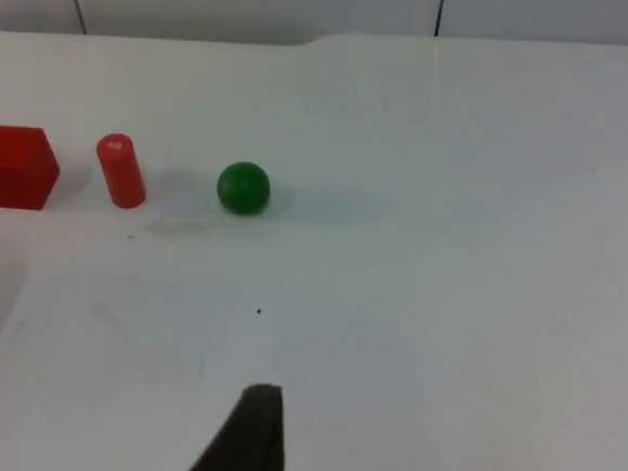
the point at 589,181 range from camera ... 59.3cm
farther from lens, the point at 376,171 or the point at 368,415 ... the point at 376,171
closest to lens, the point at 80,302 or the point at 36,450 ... the point at 36,450
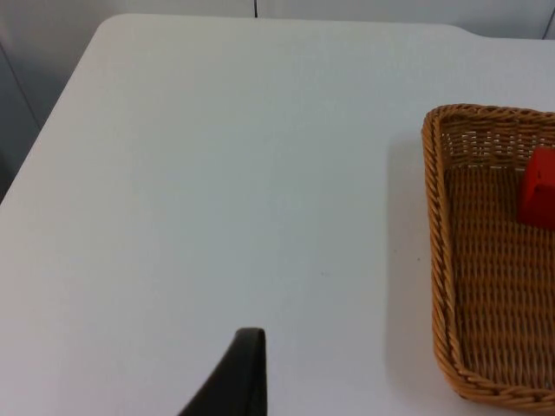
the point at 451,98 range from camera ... 63.1cm
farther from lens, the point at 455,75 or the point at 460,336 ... the point at 455,75
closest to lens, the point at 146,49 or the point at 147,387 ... the point at 147,387
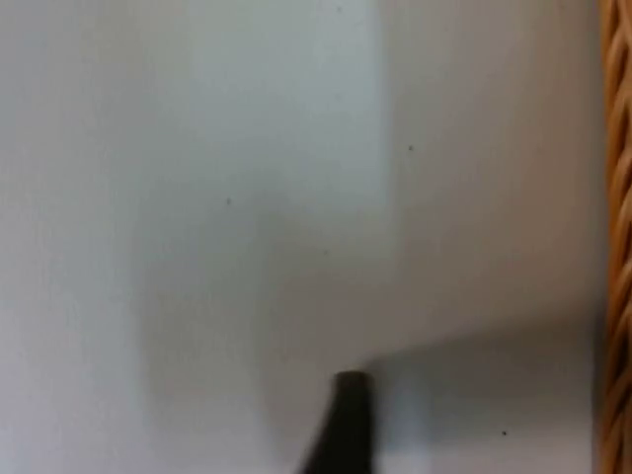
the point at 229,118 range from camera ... 10.7cm
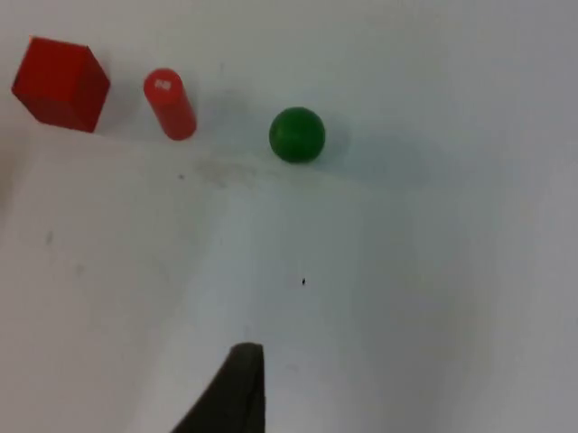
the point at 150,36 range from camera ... 49.4cm
